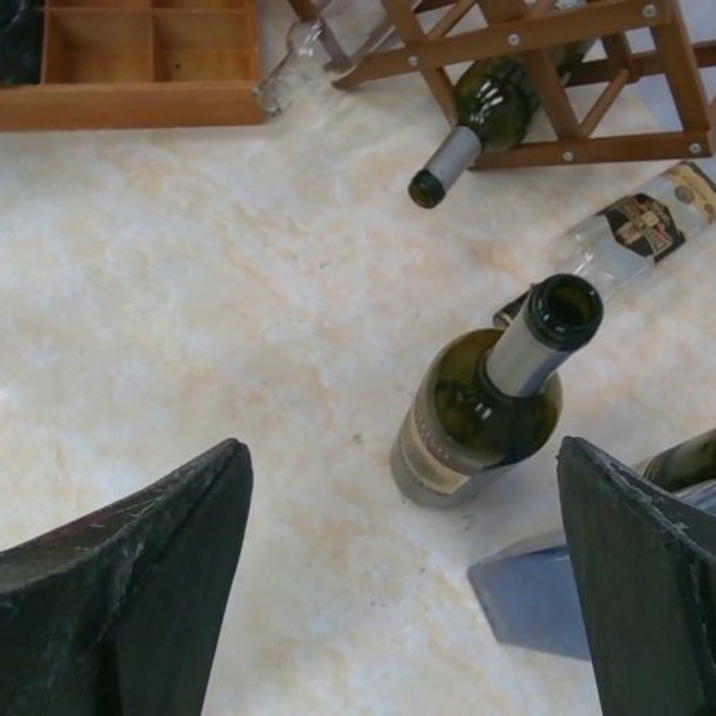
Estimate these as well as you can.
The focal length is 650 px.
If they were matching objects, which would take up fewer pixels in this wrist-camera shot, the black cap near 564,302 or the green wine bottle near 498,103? the green wine bottle
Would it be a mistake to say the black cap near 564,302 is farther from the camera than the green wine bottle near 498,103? yes
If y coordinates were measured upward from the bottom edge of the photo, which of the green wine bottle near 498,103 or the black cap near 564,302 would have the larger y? the green wine bottle
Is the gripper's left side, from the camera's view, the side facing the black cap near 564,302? no
